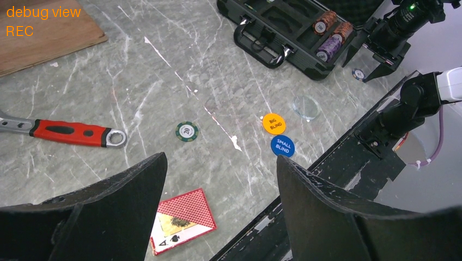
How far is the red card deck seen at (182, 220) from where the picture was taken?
About 333 millimetres
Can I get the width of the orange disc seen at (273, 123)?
About 48 millimetres
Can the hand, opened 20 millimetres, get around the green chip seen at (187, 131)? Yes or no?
No
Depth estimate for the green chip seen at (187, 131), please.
About 423 millimetres
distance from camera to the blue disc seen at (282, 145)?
About 455 millimetres
